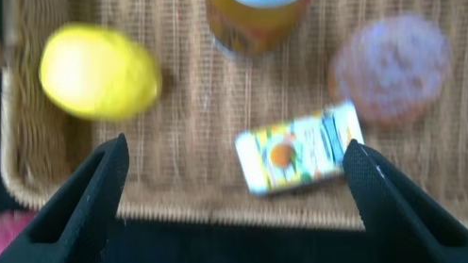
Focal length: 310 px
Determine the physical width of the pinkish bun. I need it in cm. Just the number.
6.4

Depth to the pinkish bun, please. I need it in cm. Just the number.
18.2

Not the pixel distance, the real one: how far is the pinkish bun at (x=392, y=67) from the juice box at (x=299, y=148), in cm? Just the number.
7.2

